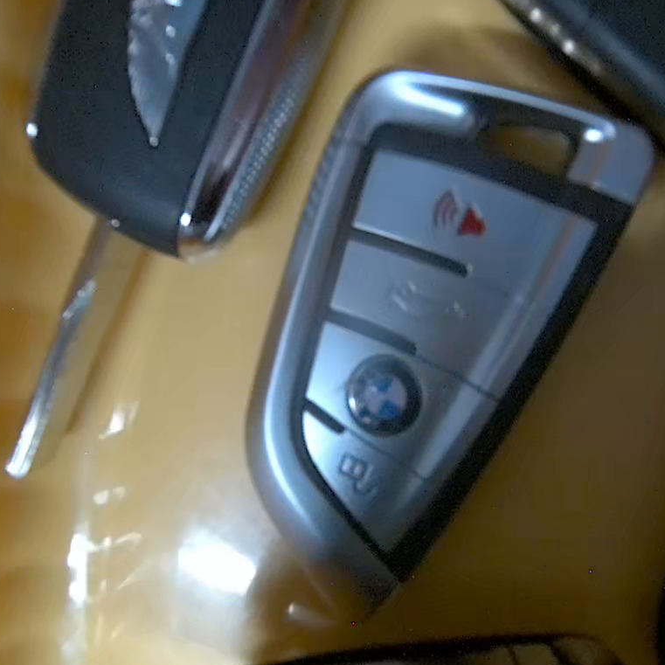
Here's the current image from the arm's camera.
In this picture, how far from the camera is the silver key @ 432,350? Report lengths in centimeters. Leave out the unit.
8.0
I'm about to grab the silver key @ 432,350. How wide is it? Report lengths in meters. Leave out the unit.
0.038
